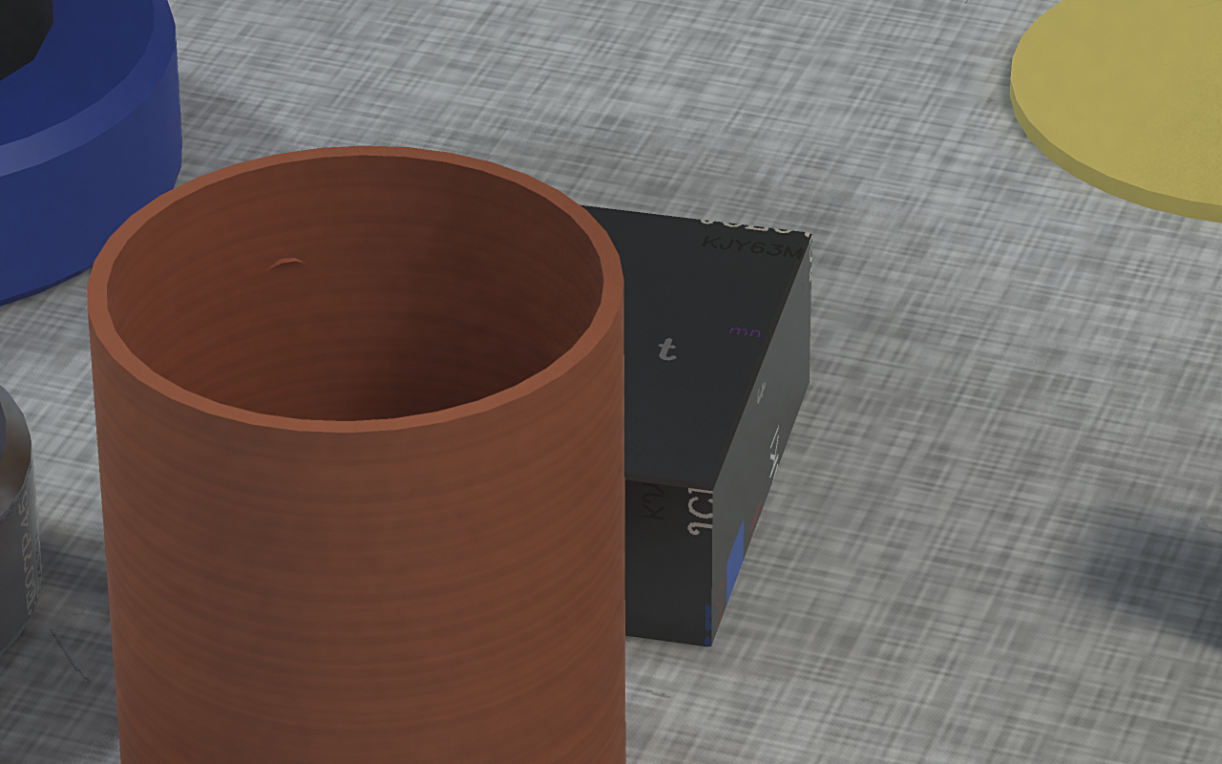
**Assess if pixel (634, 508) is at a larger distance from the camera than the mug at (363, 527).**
yes

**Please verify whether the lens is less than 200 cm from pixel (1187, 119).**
yes

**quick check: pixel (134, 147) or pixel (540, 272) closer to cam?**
pixel (540, 272)

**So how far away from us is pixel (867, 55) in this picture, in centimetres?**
around 105.1 cm

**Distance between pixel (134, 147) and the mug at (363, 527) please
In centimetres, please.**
around 25.0 cm

